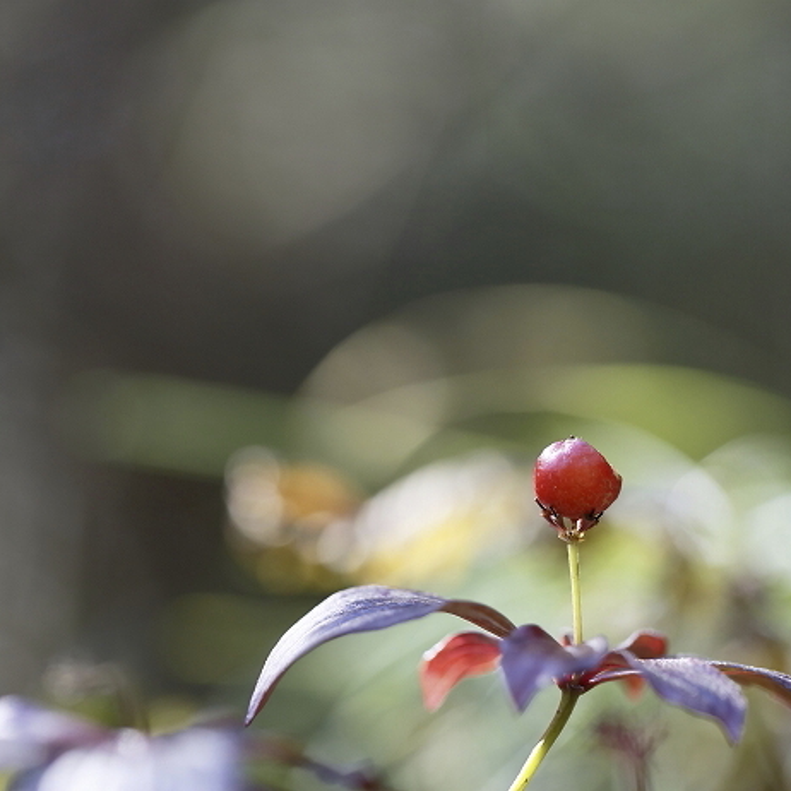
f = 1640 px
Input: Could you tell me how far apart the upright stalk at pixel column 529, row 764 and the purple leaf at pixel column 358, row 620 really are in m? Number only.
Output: 0.022
